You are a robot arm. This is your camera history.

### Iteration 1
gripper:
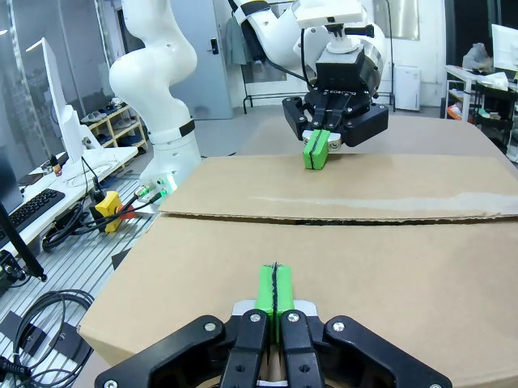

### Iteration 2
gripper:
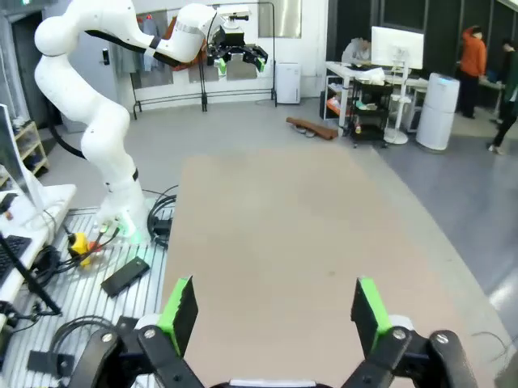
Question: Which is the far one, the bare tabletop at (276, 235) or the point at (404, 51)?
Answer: point at (404, 51)

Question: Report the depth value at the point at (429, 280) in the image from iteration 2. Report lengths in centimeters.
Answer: 56.0

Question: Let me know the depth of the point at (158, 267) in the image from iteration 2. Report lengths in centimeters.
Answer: 81.3

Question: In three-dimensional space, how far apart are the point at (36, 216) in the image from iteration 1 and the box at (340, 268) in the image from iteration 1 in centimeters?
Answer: 85.3

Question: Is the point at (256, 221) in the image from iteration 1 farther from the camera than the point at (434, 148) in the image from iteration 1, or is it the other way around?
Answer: point at (434, 148) in the image from iteration 1

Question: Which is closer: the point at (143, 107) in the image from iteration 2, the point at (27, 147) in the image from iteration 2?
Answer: point at (27, 147) in the image from iteration 2

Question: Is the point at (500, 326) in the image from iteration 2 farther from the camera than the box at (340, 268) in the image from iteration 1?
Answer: yep

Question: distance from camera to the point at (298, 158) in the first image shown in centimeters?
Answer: 31.2

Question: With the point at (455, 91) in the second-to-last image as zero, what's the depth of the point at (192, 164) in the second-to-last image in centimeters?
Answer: -180.1

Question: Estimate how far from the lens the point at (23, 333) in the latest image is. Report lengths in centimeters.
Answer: 57.2

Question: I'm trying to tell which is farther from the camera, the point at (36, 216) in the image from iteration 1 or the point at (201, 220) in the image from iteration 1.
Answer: point at (36, 216) in the image from iteration 1

